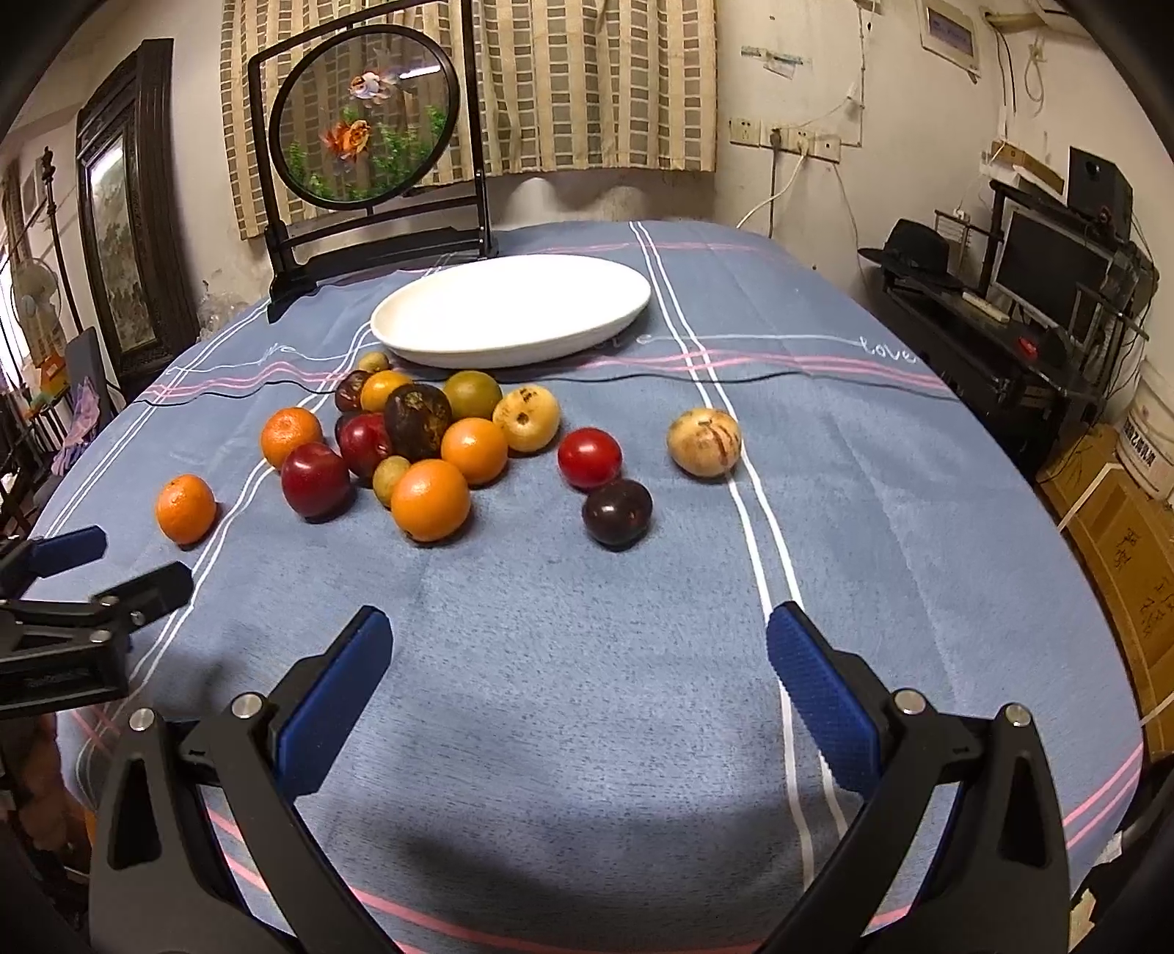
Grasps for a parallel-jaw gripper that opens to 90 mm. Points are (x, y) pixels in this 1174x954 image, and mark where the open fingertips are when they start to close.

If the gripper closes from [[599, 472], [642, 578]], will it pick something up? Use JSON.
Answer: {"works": false, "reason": "blocked"}

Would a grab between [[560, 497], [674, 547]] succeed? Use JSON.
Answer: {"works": true}

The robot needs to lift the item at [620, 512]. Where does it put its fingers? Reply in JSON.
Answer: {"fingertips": [[564, 535], [666, 500]]}

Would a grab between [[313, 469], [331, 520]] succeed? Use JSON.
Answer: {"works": true}

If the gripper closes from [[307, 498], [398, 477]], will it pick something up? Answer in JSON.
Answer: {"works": false, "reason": "finger_hits_object"}

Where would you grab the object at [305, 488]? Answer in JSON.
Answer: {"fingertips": [[280, 503], [366, 484]]}

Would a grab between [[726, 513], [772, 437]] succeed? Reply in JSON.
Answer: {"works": false, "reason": "slips"}

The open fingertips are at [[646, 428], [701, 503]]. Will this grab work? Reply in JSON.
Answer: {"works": false, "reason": "slips"}

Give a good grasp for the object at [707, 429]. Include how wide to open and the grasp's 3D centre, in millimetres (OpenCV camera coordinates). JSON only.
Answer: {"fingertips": [[690, 500], [743, 424]], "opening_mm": 74, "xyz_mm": [73, -11, 229]}

